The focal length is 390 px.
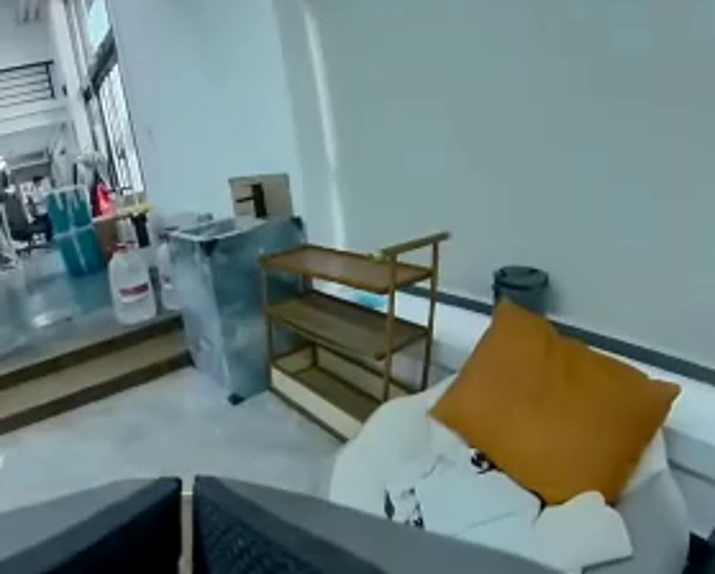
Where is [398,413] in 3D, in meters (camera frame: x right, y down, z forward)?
(0.137, 0.381, 1.207)

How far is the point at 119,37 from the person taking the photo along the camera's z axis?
281.0 centimetres

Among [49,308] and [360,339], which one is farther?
[49,308]

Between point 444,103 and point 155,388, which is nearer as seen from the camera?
point 444,103

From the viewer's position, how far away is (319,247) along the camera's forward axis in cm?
173.6

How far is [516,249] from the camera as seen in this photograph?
1.424 meters

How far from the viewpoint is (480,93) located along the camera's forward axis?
4.325 feet

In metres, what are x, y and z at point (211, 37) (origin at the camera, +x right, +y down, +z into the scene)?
(-0.721, -1.454, 1.894)

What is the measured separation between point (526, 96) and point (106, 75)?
18.539 ft

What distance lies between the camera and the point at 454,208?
1.542m

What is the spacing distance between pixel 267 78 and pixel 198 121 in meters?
0.844

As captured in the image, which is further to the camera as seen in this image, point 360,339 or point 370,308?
point 370,308

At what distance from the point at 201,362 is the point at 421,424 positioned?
1.267 metres

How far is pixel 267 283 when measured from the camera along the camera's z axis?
170.0 centimetres

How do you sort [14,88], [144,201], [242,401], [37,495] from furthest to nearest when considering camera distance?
[14,88] > [144,201] > [242,401] > [37,495]

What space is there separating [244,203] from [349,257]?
0.704 meters

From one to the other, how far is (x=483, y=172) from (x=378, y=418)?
903 mm

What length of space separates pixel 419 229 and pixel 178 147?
199.4 centimetres

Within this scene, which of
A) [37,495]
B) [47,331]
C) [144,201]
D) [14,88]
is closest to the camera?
[37,495]

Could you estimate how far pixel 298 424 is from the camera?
64.21 inches

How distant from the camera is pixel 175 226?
239.4 cm

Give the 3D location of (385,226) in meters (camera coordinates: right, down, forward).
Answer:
(0.130, -0.268, 1.807)

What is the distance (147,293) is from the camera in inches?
87.57
